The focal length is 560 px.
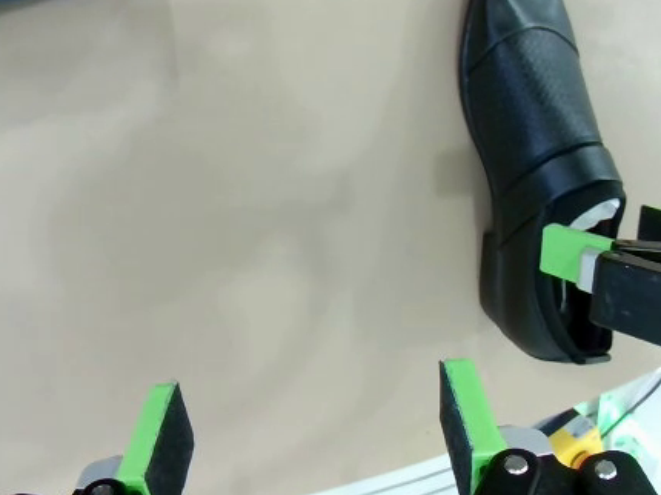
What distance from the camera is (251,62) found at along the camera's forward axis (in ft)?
1.02

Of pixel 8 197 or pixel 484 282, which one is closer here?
pixel 8 197

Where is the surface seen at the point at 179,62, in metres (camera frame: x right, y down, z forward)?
(-0.086, -0.106, 0.301)

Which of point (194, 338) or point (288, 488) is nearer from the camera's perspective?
point (194, 338)

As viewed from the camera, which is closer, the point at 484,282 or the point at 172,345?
the point at 172,345

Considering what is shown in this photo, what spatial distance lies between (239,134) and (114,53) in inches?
3.48

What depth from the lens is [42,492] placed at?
0.35 meters

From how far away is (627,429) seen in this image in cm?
65.8

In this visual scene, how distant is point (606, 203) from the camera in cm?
28.9

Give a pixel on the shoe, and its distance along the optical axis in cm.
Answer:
(531, 189), 30.5 cm

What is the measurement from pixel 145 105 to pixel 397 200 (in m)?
0.17

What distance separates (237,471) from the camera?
392 mm

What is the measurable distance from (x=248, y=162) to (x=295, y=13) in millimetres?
94

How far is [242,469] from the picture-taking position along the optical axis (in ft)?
1.29

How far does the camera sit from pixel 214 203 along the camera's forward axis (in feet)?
1.09

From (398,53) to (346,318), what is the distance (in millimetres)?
178

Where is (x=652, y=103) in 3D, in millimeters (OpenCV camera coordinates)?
(267, -117, 399)

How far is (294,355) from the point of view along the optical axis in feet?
1.23
